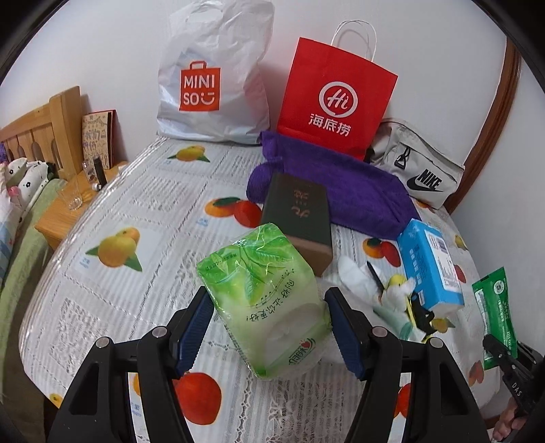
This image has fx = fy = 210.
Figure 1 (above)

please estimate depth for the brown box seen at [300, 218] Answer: 22.3 centimetres
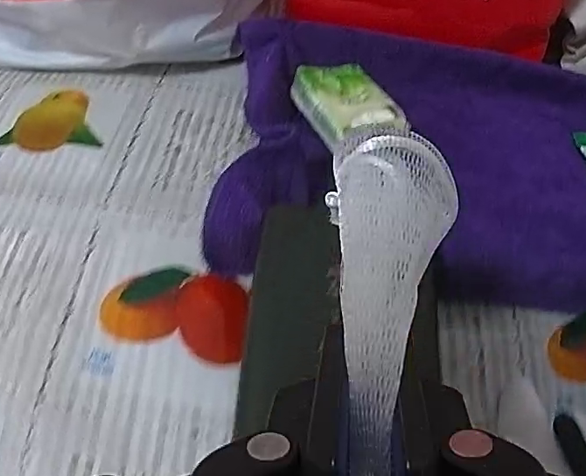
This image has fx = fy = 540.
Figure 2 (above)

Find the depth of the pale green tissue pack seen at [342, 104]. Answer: 34.2 centimetres
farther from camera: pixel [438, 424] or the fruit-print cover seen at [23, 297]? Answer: The fruit-print cover seen at [23, 297]
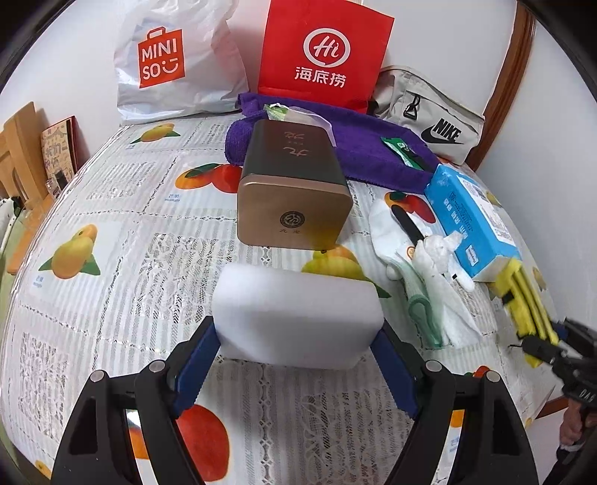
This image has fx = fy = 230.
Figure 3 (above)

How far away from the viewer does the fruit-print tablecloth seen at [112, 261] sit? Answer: 14.9 centimetres
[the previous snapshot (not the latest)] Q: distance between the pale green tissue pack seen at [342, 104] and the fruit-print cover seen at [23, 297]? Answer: 22.9 centimetres
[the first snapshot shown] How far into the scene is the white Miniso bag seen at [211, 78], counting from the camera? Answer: 28.4 centimetres
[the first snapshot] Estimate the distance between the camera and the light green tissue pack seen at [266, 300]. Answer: 10.4 centimetres
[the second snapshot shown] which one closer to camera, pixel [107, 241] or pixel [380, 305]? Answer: Pixel [380, 305]
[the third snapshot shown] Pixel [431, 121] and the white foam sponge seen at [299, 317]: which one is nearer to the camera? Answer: The white foam sponge seen at [299, 317]
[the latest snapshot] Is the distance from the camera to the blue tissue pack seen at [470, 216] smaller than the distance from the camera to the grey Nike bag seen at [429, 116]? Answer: Yes
